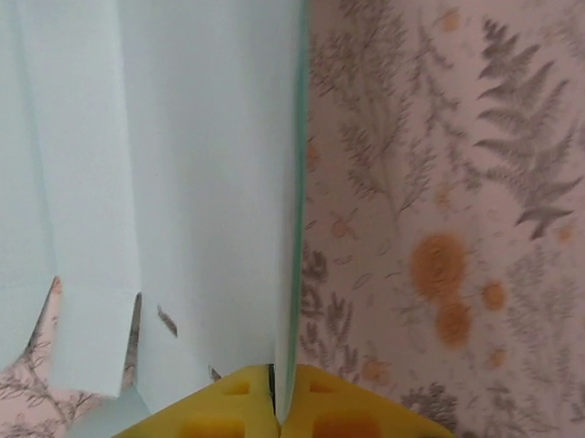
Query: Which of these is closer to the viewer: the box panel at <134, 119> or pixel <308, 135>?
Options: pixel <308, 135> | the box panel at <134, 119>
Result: the box panel at <134, 119>
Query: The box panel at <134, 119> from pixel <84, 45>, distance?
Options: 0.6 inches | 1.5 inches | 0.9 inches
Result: 1.5 inches
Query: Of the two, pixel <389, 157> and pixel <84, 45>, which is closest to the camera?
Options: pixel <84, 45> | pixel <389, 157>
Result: pixel <84, 45>
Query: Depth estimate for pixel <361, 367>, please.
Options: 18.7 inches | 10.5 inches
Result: 10.5 inches
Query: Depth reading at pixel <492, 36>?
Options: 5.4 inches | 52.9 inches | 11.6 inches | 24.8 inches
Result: 11.6 inches
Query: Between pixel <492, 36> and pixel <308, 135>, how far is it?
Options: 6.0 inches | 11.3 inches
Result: 6.0 inches
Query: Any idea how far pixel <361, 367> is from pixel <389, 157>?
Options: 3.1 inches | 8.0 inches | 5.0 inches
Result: 5.0 inches
